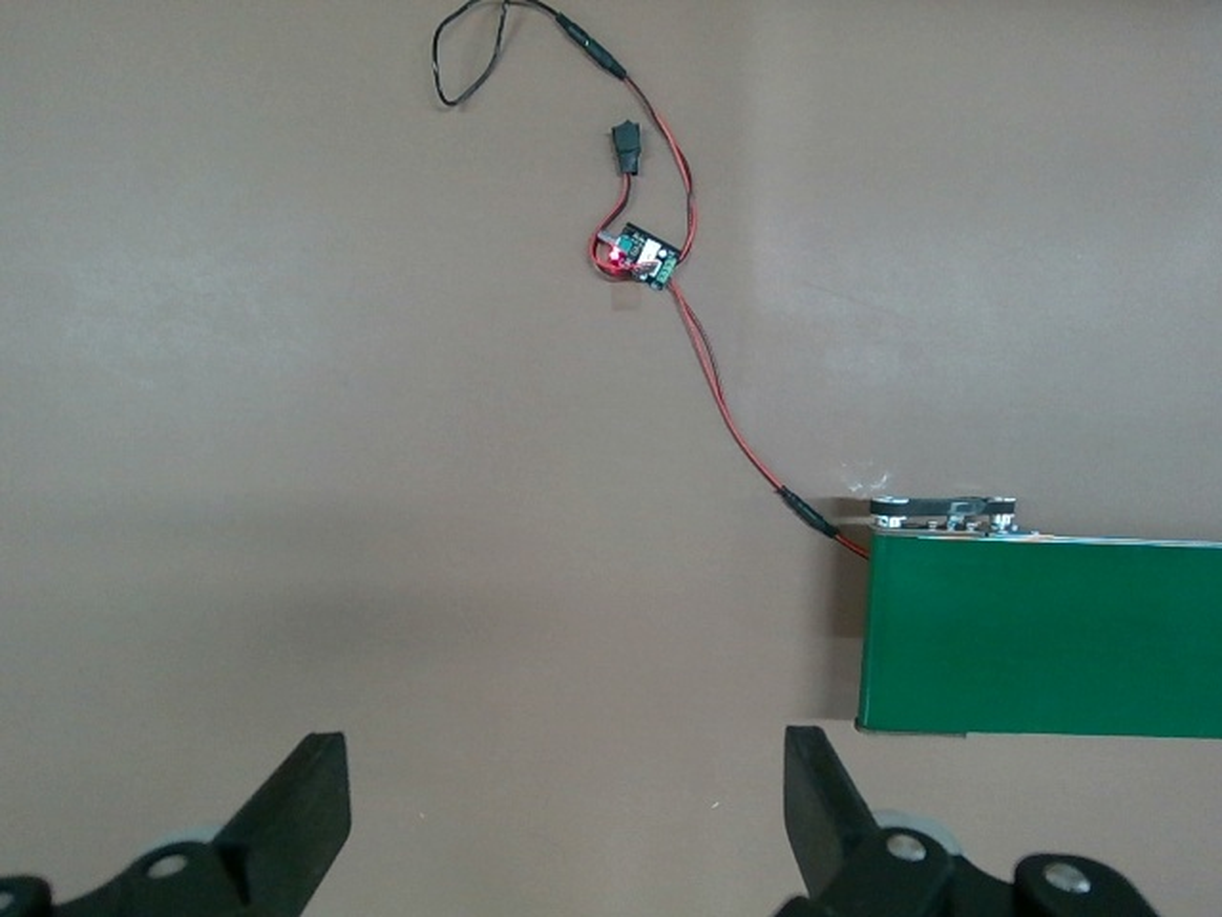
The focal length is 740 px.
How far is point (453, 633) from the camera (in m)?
0.613
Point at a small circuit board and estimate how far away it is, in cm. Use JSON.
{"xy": [642, 253], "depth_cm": 57.6}
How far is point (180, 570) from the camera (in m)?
0.603
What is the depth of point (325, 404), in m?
0.592
